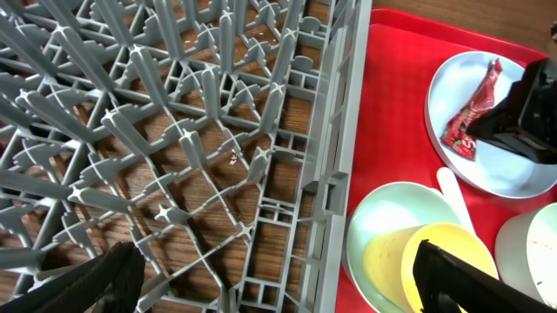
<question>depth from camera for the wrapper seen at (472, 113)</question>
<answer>325 millimetres</answer>
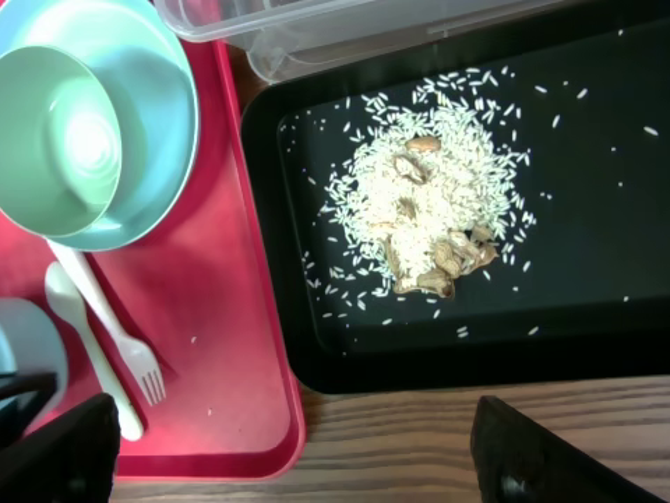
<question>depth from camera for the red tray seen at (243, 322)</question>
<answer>322 millimetres</answer>
